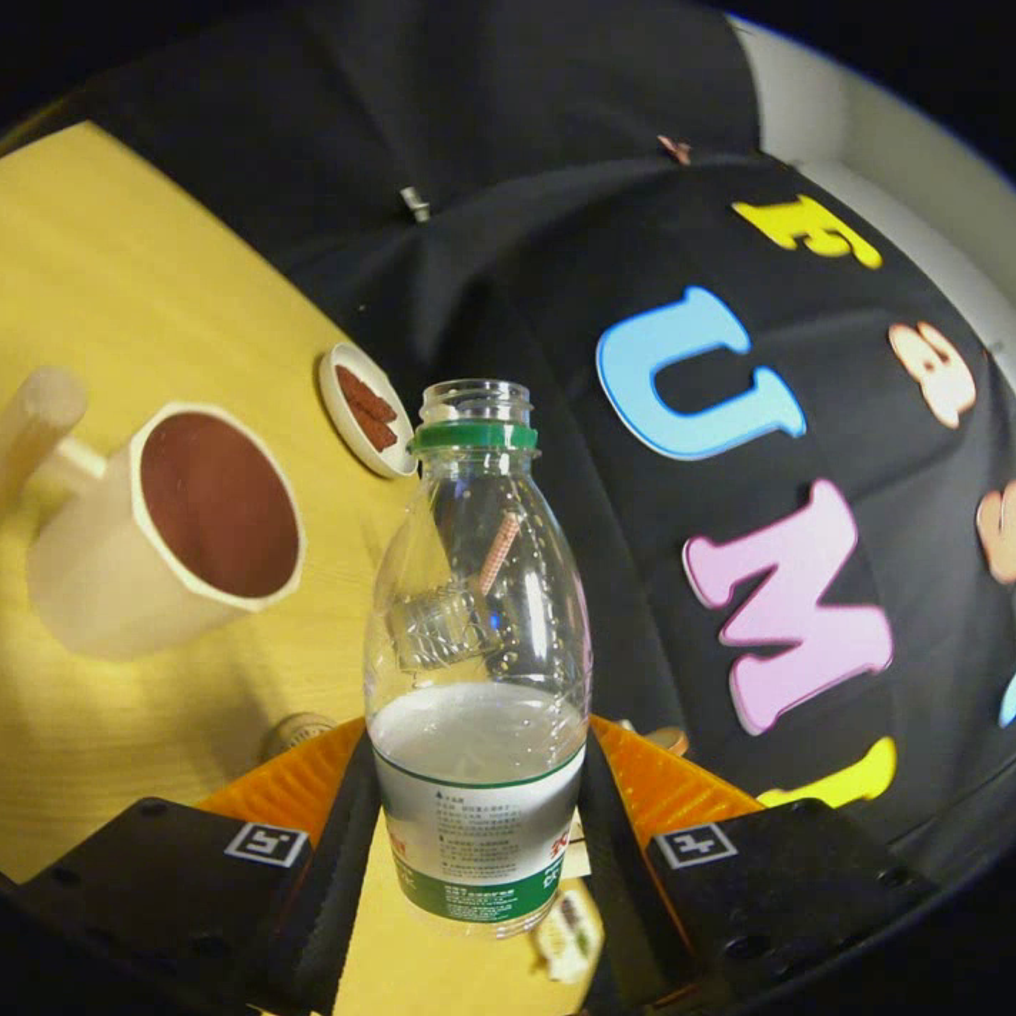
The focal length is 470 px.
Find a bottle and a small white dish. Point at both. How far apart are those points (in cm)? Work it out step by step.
Bottle: pixel (477, 625), depth ~ 9.8 cm
Small white dish: pixel (368, 454), depth ~ 51.5 cm
Difference in the image plane ~ 18.2 cm
Depth difference = 51.5 - 9.8 = 41.7 cm
Straight-line distance = sqrt(difference in the image plane**2 + depth difference**2) = sqrt(18.2**2 + 41.7**2) = 45.5 cm
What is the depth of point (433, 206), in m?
0.809
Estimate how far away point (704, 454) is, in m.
0.642
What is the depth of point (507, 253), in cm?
82.7
